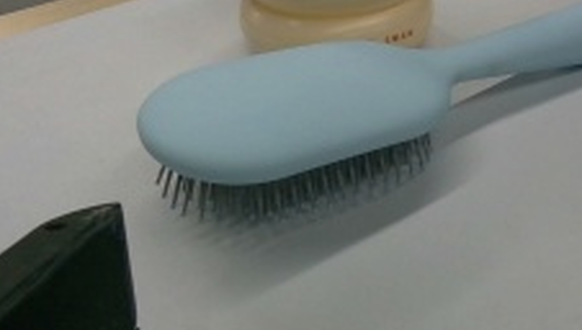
When the point at <93, 264> and the point at <253, 313> are compared by distance to the camera, the closer is the point at <93, 264>.
From the viewpoint of this photo, the point at <142, 207> is 9 in away.
The point at <109, 320> sits 3 in from the camera.
